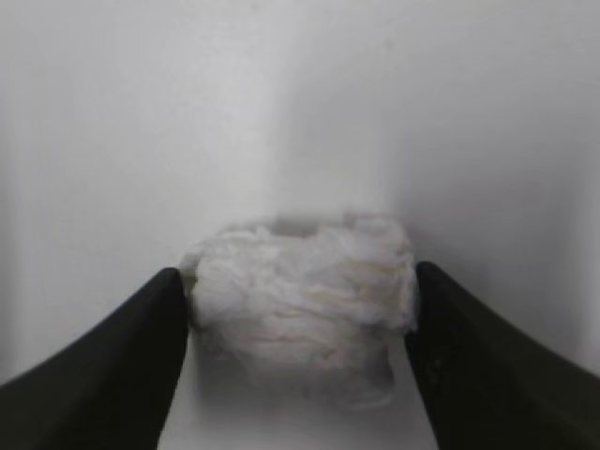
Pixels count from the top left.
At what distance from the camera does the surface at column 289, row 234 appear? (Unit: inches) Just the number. 5.0
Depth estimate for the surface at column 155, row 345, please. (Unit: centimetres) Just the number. 9.6
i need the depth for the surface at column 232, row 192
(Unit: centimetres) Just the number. 12.4
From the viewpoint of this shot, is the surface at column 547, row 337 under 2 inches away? no
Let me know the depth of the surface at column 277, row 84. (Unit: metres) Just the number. 0.118
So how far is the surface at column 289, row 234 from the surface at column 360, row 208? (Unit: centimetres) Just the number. 2.1
